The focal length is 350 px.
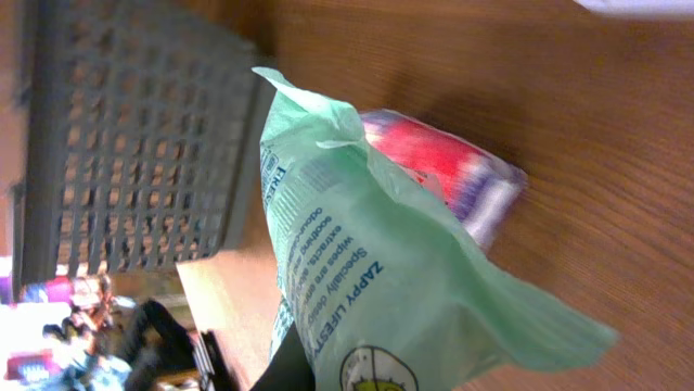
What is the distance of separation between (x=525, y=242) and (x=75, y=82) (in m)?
0.45

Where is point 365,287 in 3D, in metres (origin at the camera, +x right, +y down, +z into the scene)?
(0.005, 0.020, 0.075)

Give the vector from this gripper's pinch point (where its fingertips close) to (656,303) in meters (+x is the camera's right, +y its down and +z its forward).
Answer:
(0.156, 0.020, 0.079)

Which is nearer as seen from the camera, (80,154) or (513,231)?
(513,231)

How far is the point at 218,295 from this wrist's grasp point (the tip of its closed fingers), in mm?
622

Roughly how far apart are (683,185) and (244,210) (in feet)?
1.68

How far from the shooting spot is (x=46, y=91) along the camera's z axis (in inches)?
14.02

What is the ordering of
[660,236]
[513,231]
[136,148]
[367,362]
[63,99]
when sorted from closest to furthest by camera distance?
[367,362]
[660,236]
[513,231]
[63,99]
[136,148]

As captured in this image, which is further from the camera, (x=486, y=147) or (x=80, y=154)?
(x=80, y=154)

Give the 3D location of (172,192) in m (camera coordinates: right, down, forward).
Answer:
(-0.233, -0.002, 0.479)

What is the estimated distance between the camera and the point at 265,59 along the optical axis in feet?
1.69

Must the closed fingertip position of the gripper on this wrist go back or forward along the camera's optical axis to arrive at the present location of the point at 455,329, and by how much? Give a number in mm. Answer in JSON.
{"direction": "back", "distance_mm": 23}

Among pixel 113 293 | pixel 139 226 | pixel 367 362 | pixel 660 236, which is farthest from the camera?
pixel 113 293

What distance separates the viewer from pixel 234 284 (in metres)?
0.59

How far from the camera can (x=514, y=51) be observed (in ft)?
0.79

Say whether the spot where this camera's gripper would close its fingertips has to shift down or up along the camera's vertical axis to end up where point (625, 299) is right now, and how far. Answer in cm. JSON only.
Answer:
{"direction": "down", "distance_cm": 2.0}

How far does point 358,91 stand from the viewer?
1.212 feet

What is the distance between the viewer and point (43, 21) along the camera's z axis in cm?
33.6

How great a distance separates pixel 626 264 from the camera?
184 millimetres

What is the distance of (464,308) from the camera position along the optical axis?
0.240 feet

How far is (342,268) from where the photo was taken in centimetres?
7.9

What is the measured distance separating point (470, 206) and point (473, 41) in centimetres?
14.2

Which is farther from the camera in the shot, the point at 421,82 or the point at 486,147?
the point at 421,82

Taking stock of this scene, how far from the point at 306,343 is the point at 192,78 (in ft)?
1.47

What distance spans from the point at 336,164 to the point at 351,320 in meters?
0.05

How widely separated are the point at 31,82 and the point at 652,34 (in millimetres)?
500

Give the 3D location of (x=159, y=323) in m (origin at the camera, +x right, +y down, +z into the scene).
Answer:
(-0.882, 0.618, 1.675)
